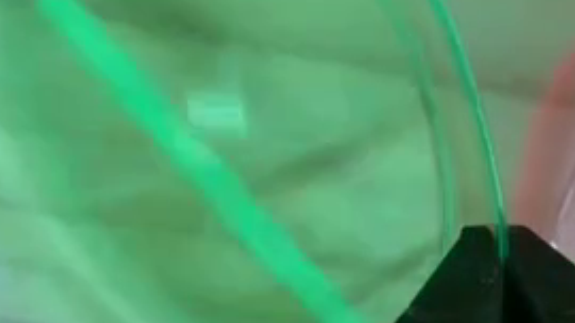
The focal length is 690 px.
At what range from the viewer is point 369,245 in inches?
6.90

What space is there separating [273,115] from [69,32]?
0.189 feet

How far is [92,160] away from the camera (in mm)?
199

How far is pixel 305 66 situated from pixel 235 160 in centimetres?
3.2

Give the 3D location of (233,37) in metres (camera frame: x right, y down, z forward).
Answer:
(-0.012, -0.030, 0.172)

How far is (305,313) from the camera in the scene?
0.618 feet

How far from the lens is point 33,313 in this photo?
225 mm

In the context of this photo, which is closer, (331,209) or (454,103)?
(454,103)

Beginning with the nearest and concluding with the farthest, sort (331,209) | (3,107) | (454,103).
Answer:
1. (454,103)
2. (331,209)
3. (3,107)

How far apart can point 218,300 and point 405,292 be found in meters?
0.053

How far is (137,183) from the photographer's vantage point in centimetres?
19.6

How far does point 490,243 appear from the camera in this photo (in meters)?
0.094

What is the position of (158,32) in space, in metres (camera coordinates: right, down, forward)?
(-0.030, -0.032, 0.180)

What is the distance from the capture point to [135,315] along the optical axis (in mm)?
210

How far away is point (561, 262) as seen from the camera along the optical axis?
0.086 metres

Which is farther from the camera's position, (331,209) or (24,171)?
(24,171)

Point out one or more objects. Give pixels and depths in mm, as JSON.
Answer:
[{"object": "round translucent green plastic plate", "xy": [207, 111], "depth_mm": 181}]

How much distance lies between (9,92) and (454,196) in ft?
0.400
